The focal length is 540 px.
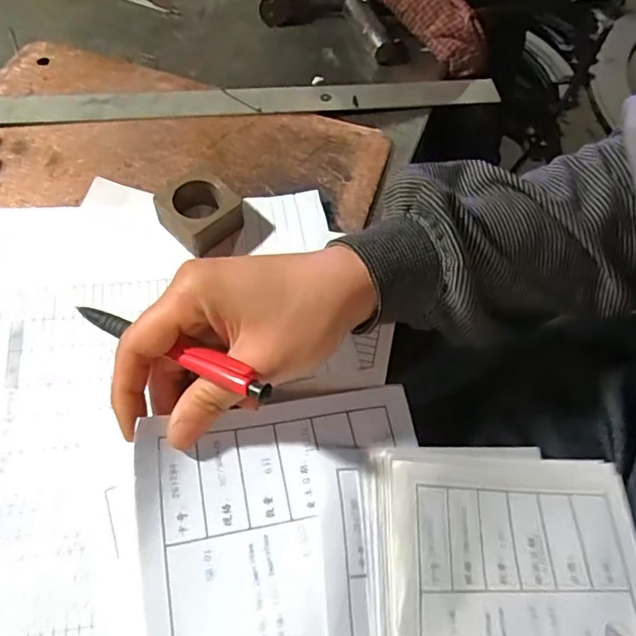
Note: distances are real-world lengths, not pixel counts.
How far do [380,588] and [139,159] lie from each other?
310mm

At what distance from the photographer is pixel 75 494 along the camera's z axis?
0.260m

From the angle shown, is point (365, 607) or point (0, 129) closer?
point (365, 607)

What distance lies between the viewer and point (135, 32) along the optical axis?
1.486 feet

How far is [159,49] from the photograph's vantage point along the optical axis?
449mm

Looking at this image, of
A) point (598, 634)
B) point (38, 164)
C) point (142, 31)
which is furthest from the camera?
point (142, 31)

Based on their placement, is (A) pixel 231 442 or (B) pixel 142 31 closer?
(A) pixel 231 442

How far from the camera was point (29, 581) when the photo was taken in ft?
0.783

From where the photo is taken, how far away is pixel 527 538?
0.291 m

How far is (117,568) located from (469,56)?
0.435 metres

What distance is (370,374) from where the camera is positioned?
303 mm

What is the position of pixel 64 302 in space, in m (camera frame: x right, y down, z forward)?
(-0.147, -0.009, 0.308)

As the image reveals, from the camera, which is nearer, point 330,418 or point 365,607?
point 365,607

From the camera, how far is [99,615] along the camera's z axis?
23.6 centimetres

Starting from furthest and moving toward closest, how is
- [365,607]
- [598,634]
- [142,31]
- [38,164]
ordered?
[142,31] > [38,164] > [598,634] > [365,607]

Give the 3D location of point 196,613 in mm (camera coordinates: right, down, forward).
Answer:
(-52, 125, 231)

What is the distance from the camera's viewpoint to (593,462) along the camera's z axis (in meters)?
0.323

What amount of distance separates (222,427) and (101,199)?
17.6 cm

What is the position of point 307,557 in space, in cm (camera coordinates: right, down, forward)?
(-0.5, 11.0, 25.1)

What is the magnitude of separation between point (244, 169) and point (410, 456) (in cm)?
22.7

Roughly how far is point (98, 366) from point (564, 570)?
0.269 meters

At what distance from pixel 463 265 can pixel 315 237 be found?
0.378 ft

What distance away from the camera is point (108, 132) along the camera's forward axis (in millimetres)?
387
